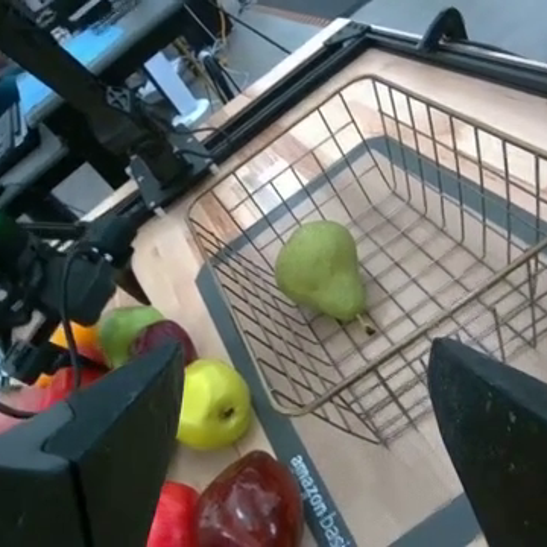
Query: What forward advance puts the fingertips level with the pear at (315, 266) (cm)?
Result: That'd be 30.8 cm.
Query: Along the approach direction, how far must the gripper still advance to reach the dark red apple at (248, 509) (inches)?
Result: Approx. 5.7 in.
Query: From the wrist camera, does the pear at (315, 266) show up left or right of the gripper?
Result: Right!
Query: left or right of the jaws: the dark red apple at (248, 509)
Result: Pretty sure it's left.
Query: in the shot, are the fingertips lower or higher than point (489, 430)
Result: The fingertips are higher in the shot.
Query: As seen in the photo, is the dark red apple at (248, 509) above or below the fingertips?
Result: In the photo, the dark red apple at (248, 509) is below the fingertips.
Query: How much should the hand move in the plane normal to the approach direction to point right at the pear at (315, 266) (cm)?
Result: The gripper should go 3.1 cm right and 8.2 cm down.
